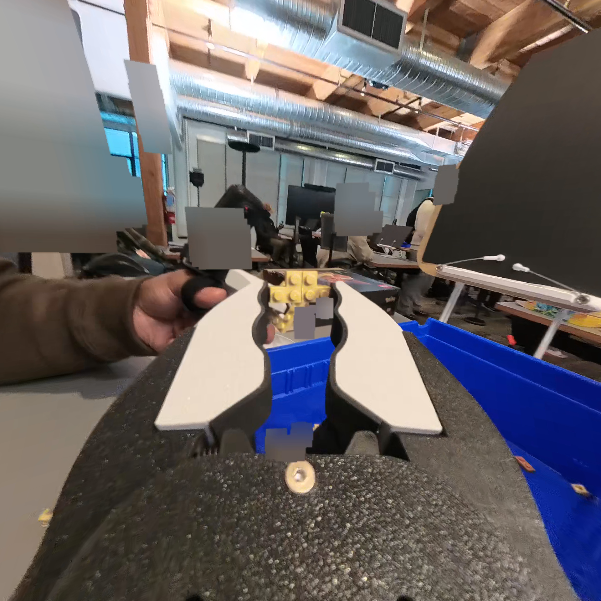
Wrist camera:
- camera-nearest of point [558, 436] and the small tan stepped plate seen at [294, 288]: the small tan stepped plate seen at [294, 288]
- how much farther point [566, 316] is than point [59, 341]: 37.1 in
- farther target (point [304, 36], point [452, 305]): point [304, 36]
